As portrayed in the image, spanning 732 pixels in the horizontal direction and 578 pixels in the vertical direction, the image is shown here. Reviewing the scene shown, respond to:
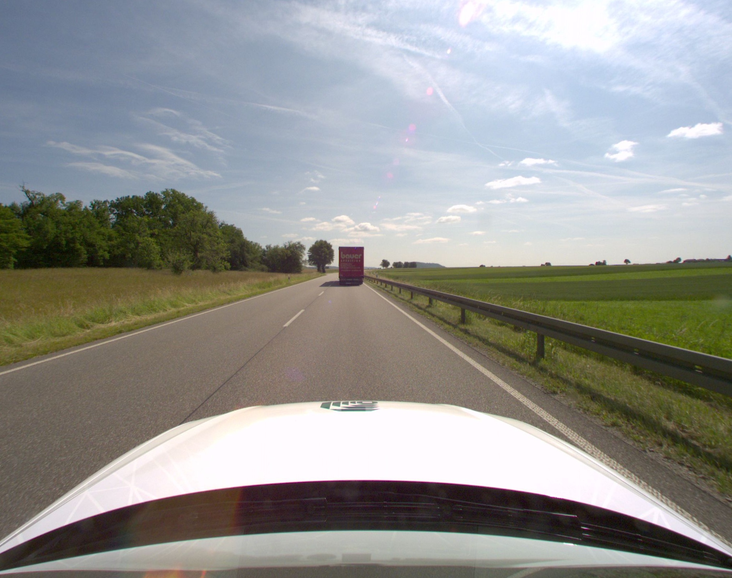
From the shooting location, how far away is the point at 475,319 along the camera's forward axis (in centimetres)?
1118

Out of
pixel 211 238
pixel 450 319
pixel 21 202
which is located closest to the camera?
pixel 450 319

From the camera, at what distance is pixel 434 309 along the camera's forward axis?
12.9 metres

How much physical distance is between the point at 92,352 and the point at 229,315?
5.46m

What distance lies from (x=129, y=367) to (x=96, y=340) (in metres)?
3.52

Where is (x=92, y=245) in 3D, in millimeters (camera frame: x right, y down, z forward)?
(-53853, -8459, 64954)

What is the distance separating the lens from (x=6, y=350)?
23.7 ft

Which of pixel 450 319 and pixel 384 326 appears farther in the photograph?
pixel 450 319

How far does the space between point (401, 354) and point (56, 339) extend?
9.16 m

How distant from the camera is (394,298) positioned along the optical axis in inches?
770

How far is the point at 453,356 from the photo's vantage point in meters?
6.38

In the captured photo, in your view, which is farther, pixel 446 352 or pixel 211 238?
pixel 211 238

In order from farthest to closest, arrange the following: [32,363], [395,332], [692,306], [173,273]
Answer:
[173,273], [692,306], [395,332], [32,363]

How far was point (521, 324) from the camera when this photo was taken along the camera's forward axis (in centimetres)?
647

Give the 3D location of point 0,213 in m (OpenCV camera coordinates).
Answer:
(-54.39, -10.96, 47.91)

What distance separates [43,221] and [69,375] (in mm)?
75061

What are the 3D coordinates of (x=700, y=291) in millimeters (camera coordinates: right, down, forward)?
(35276, 123, 39583)

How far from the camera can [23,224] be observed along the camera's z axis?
56.7 m

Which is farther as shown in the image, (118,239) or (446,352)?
(118,239)

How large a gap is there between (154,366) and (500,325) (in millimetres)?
8604

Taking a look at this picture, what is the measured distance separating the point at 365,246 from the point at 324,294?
13.0m

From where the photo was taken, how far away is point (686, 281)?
53.1m

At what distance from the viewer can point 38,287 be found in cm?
2174
